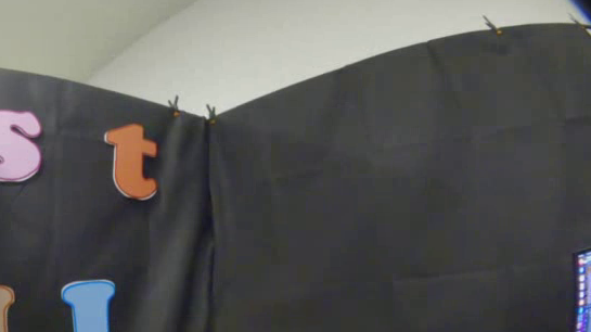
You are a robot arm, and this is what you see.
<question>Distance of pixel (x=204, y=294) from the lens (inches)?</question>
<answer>Approx. 39.4 inches</answer>
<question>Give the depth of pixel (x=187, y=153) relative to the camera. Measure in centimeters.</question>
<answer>Approx. 113.0 centimeters</answer>
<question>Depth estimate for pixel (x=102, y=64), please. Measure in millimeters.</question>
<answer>Approx. 1922 millimeters</answer>
